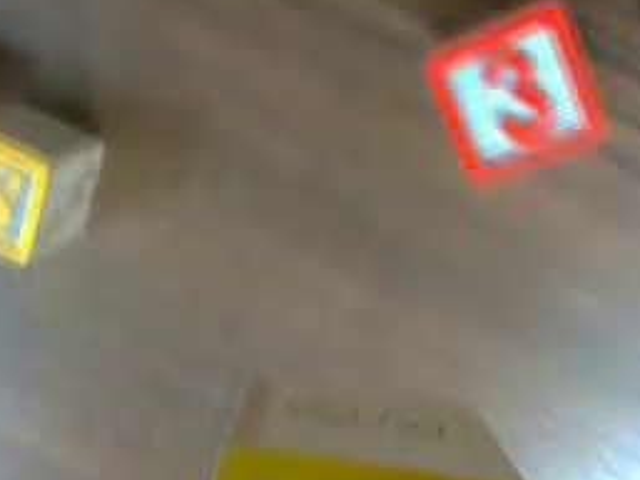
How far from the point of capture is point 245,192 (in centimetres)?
22.4

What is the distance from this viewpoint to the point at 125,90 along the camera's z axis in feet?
0.733

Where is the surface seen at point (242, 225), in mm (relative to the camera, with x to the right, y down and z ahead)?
(-22, -4, 227)

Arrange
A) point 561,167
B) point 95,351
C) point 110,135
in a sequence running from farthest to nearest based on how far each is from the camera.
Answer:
point 95,351
point 110,135
point 561,167

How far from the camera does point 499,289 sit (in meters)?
0.215

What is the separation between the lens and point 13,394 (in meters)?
0.268

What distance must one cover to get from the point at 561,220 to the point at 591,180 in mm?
12

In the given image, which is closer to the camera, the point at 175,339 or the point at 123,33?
the point at 123,33

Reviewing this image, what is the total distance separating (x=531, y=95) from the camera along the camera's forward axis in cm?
16.9

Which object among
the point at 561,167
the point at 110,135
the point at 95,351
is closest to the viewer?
the point at 561,167

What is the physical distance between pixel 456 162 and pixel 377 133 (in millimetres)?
22

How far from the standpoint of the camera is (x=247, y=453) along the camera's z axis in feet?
0.242

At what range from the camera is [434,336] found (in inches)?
8.80

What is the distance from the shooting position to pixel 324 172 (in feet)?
0.712

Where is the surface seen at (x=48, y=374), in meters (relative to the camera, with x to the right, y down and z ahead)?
(-0.090, 0.045, 0.261)

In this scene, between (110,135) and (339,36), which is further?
(110,135)

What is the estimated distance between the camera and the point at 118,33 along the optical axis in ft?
0.719

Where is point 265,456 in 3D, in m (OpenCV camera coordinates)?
(-0.005, 0.020, 0.074)

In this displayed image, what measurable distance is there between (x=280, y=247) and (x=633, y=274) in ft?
0.304

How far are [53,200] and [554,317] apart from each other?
13.5cm
